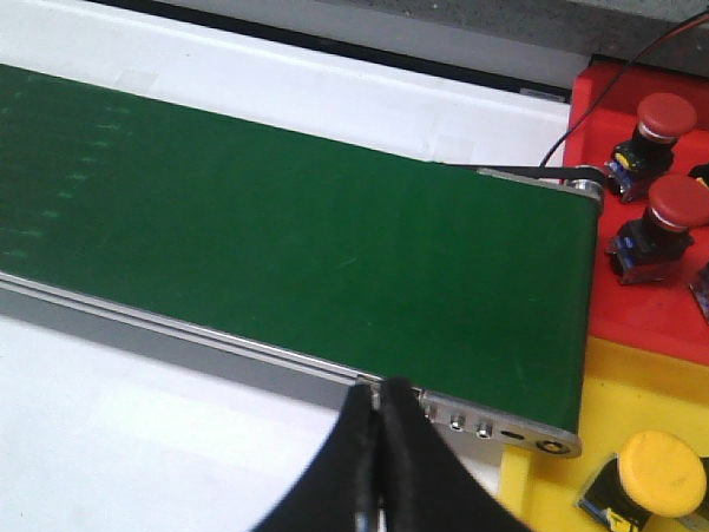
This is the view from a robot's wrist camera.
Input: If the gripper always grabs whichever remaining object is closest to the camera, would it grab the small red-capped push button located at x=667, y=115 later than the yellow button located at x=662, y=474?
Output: Yes.
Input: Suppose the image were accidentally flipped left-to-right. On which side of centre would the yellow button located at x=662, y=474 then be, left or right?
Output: Left.
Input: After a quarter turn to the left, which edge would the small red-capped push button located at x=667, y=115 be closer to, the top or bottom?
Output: Top.
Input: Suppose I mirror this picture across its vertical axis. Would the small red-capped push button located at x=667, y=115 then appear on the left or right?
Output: Left.
